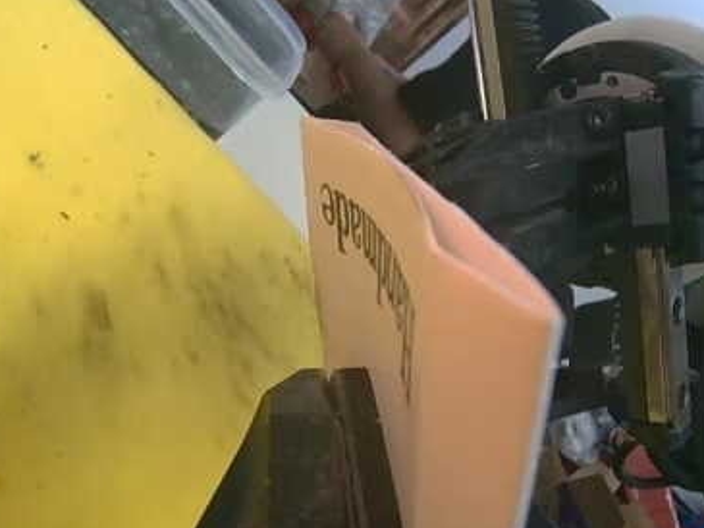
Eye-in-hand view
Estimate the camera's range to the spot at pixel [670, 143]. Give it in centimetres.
Roughly 14.9 centimetres from the viewpoint.
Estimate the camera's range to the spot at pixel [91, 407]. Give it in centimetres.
Roughly 20.6 centimetres from the viewpoint.
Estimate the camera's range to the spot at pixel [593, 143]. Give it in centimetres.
Roughly 14.9 centimetres from the viewpoint.
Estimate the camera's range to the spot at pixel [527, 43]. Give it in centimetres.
Roughly 17.8 centimetres from the viewpoint.
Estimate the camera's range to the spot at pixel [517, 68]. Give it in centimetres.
Roughly 17.9 centimetres from the viewpoint.
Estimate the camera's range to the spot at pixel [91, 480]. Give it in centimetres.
Roughly 19.0 centimetres from the viewpoint.
